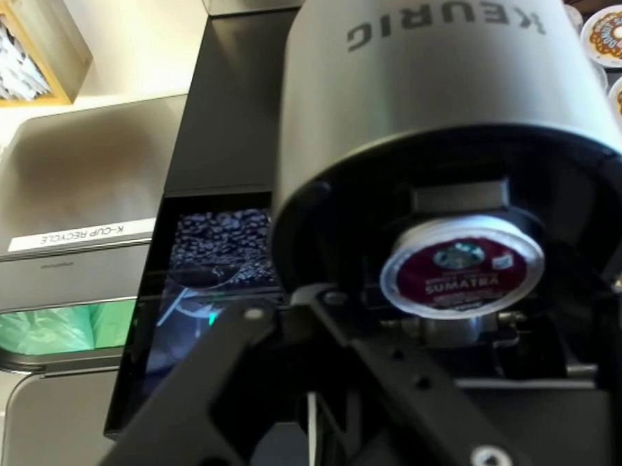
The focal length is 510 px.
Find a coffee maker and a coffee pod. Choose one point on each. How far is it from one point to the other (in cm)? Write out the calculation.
Coffee maker: at (455, 72), depth ≈ 13.0 cm
Coffee pod: at (462, 273), depth ≈ 15.8 cm
Gap in the image plane ≈ 5.5 cm
Depth gap = 15.8 − 13.0 = 2.8 cm
Straight-line distance = √(gap in the image plane² + depth gap²) = √(5.5² + 2.8²) = 6.2 cm
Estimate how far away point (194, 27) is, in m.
0.425
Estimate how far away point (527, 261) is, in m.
0.154
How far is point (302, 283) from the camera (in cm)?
17.8
